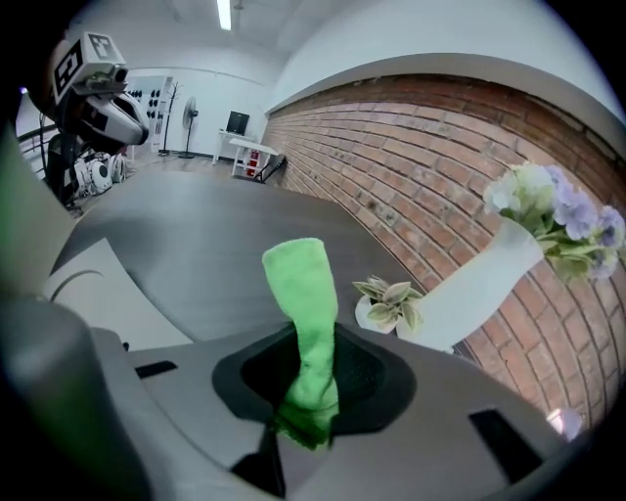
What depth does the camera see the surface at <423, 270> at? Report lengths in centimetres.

about 37.8 cm

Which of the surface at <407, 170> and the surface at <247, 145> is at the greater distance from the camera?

the surface at <247, 145>

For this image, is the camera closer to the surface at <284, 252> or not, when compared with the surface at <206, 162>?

yes

